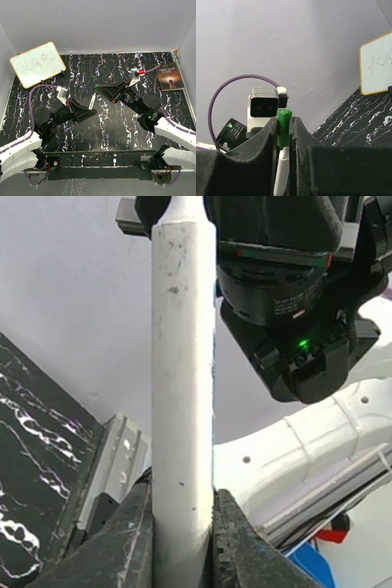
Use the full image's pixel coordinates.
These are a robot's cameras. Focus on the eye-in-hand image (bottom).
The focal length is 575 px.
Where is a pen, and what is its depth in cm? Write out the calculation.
Position in the image: (183, 346)
Endpoints: (151, 396), (212, 396)
Size in pixels = 212 - 151 = 61 px
Real size: about 1.2 cm
Depth = focal length * real size / size in pixels = 575 * 1.2 / 61 = 11.3 cm
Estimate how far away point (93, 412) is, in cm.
78.3
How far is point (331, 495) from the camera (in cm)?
82.4
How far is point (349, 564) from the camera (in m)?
3.298
